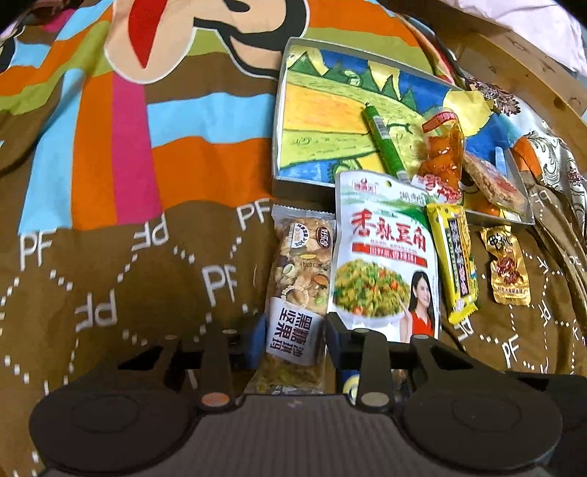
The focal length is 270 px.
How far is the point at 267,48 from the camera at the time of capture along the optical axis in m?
0.29

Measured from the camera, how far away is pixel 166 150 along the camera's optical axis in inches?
8.44

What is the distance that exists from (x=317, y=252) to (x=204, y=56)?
0.27 m

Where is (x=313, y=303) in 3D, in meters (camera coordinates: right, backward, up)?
(0.010, -0.145, -0.026)

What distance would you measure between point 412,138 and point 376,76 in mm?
125

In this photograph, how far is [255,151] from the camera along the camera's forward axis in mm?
256

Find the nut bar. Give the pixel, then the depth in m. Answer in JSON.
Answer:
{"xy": [299, 290], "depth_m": 0.148}

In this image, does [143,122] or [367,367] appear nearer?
[367,367]

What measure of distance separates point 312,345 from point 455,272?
0.15 meters

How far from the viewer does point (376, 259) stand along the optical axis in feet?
0.62

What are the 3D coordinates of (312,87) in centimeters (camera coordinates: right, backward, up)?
(2.1, -30.3, 21.6)

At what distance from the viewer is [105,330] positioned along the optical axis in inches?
5.20

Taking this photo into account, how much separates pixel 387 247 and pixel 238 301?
11.4 cm

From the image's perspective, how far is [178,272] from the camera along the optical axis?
0.563ft

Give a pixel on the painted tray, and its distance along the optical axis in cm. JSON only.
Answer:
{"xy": [290, 110], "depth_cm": 28.2}

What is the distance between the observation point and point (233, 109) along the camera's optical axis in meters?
0.26

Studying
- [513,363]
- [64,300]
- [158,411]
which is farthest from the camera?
[513,363]

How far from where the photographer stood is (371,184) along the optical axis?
8.79 inches

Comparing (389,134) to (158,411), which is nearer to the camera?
(158,411)
